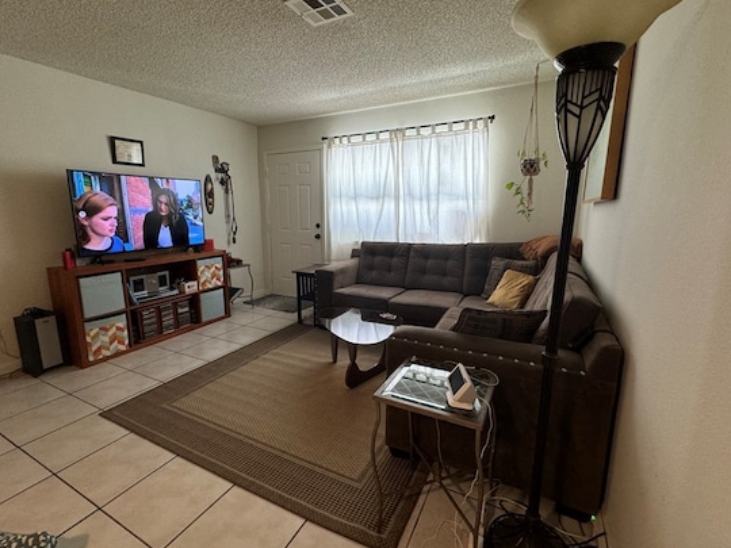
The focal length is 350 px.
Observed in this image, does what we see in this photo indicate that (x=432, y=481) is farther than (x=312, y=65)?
No

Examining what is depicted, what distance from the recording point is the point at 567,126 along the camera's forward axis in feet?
3.19

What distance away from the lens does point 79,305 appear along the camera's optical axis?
8.44 ft

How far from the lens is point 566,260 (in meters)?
1.05

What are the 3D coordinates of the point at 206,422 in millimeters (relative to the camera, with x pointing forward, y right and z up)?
(1997, -933, -866)

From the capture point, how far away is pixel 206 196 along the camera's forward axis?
13.3ft

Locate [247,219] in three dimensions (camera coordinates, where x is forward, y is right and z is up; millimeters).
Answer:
(4681, -1638, 751)

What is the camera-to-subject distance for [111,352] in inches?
111

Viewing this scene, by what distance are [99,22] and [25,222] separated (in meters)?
1.65

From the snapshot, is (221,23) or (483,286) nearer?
(221,23)

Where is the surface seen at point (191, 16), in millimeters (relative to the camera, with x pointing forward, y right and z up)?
(1979, -1030, 1520)

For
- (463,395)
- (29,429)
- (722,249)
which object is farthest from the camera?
(29,429)

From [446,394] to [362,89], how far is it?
3.07 m

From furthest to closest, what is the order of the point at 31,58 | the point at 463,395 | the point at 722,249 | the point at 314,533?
1. the point at 31,58
2. the point at 314,533
3. the point at 463,395
4. the point at 722,249

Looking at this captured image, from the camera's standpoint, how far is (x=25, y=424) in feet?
6.38

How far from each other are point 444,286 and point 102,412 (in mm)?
2851

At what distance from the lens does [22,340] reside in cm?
247

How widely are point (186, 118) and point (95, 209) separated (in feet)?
5.16

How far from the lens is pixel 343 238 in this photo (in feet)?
14.1

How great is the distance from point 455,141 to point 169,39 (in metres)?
2.62

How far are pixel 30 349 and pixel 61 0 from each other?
230 cm

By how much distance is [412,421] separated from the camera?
5.21ft

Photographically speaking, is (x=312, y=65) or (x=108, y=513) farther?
(x=312, y=65)
